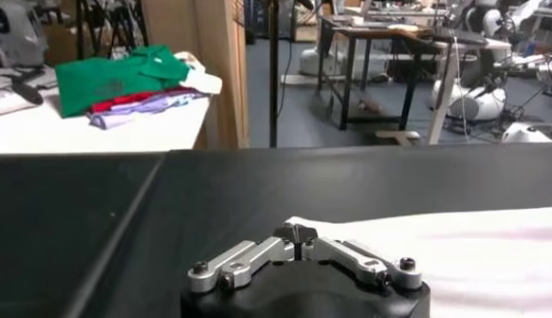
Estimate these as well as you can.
So how far away from us is the spot at (544, 271) in this picture? No need to be exact.
Close to 0.31 m.
Can you tell how far the spot at (180, 230) is from the camera? No need to be exact.
I'd say 0.38 m.
Say the depth of the spot at (368, 117). No need to be exact.
2.60 m.
The spot at (13, 103) and the spot at (399, 76): which is further from the camera?
The spot at (399, 76) is the more distant one.
If you stretched a string from the spot at (544, 271) straight to the spot at (278, 221), how long would it be? No need to be exact.
Roughly 0.29 m.
As seen in the photo, which lies farther from the camera: the spot at (261, 164) or the spot at (278, 221)?
The spot at (261, 164).
